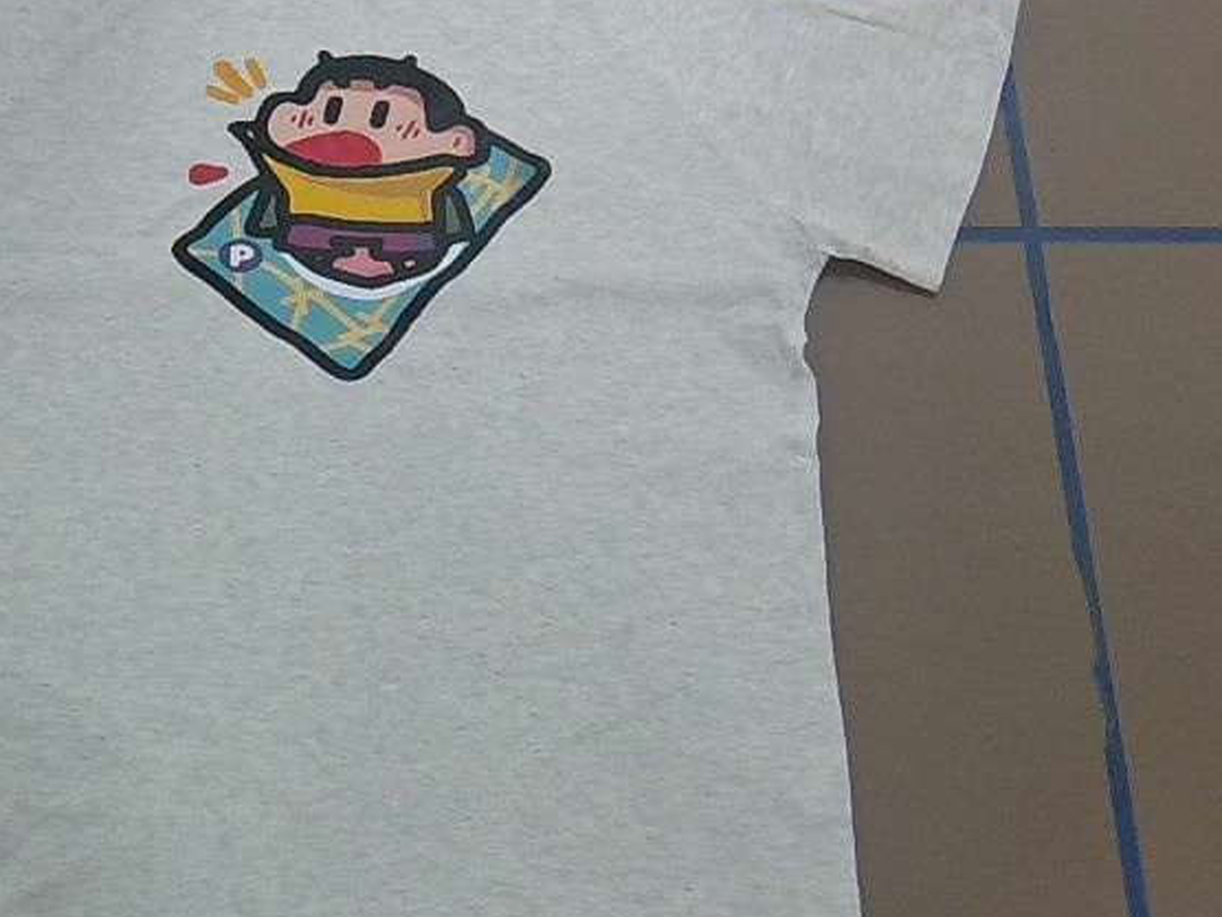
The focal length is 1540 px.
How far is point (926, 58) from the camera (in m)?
0.939
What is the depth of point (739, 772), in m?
0.789
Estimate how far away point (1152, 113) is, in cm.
93.5
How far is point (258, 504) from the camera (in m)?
0.838
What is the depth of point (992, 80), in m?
0.934
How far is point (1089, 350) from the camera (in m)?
0.876
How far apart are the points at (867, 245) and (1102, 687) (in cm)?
27.3
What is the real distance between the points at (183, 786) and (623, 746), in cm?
22.7
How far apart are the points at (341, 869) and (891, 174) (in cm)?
51.2
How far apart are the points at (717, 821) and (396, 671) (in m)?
0.180
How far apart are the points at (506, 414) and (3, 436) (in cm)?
28.0
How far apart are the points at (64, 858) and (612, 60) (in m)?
0.555
